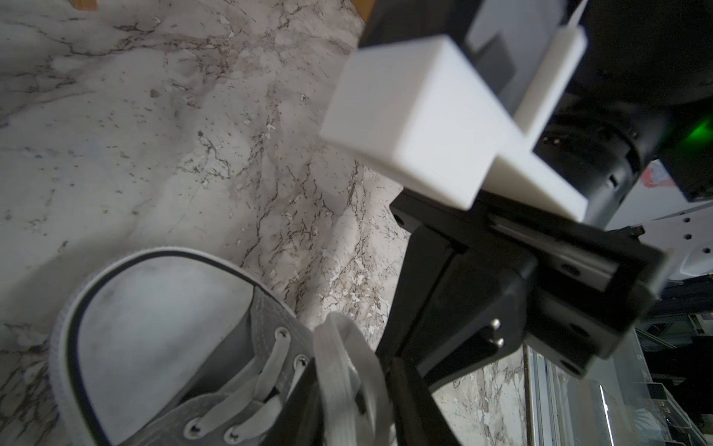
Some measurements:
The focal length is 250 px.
<question>Looking at the image, is the shoe at (181, 354) situated on the gripper's left or right?</question>
<answer>Left</answer>
<question>What's the z-distance of the shoe at (181, 354) from the camera? Round it. Spell it out.</question>
<answer>Ten centimetres</answer>
